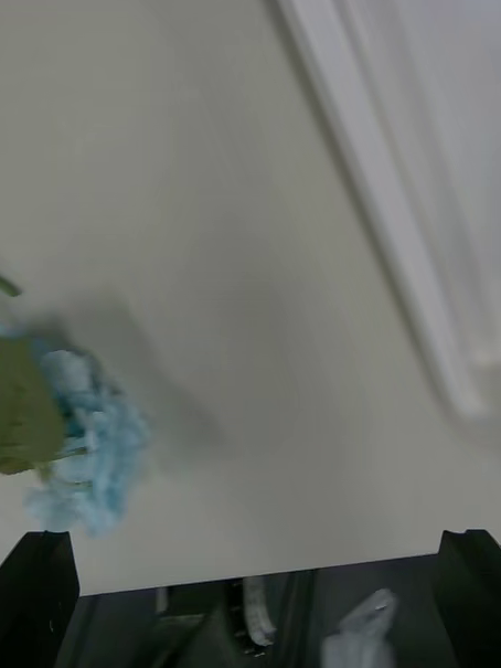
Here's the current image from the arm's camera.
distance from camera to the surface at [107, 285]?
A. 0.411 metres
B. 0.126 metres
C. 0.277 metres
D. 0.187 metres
C. 0.277 metres

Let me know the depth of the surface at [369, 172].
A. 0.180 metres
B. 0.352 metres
A. 0.180 metres

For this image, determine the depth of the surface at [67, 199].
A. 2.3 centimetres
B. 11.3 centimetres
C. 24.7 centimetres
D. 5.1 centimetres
C. 24.7 centimetres

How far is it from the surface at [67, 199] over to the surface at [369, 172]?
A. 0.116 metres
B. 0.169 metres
B. 0.169 metres

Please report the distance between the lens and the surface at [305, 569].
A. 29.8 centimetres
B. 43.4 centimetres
B. 43.4 centimetres

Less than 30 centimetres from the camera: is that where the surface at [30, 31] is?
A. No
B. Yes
B. Yes

